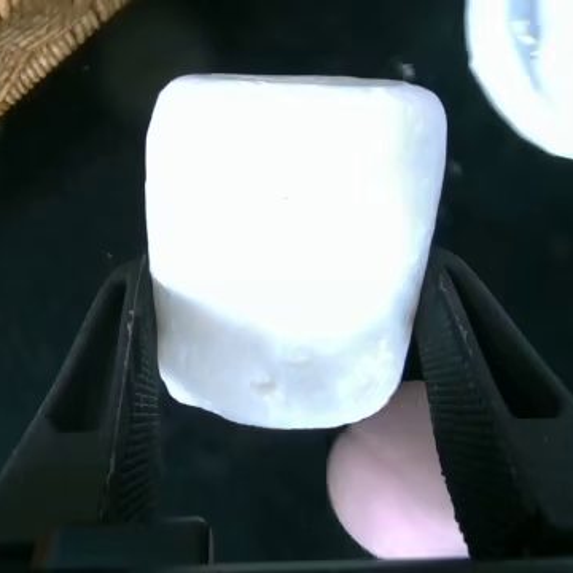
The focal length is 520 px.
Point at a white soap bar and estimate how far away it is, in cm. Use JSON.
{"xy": [298, 159], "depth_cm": 10.2}
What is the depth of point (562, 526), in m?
0.07
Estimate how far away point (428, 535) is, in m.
0.17
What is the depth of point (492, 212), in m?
0.18
